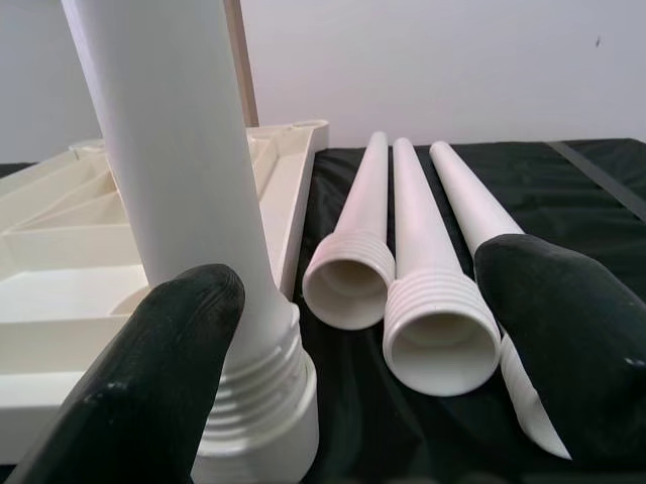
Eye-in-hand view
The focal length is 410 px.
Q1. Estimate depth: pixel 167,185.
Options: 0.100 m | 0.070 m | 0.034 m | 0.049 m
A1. 0.100 m

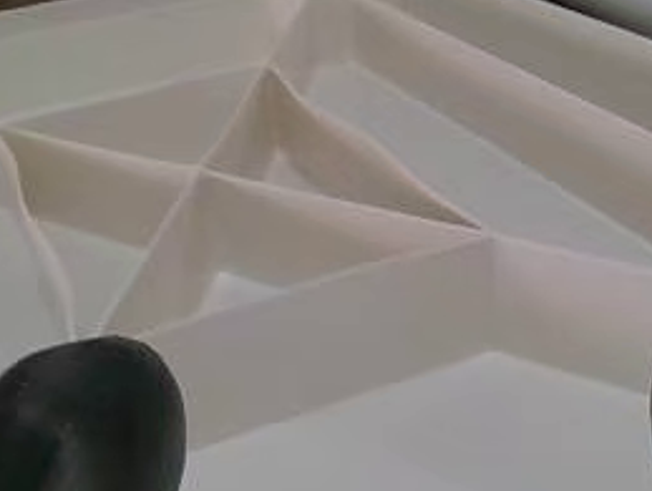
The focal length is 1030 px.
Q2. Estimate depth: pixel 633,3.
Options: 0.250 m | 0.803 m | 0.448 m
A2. 0.448 m

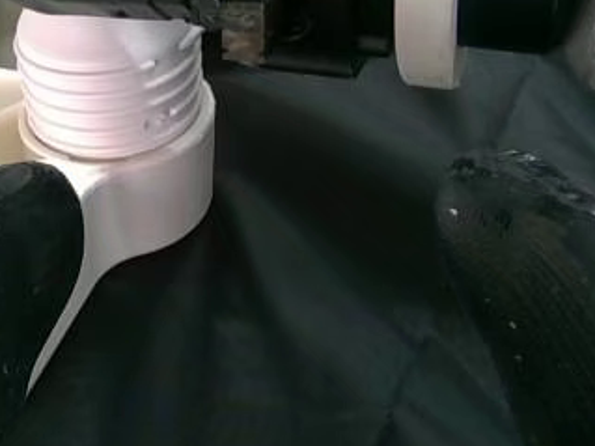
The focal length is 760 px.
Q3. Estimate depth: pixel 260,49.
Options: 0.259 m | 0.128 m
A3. 0.128 m

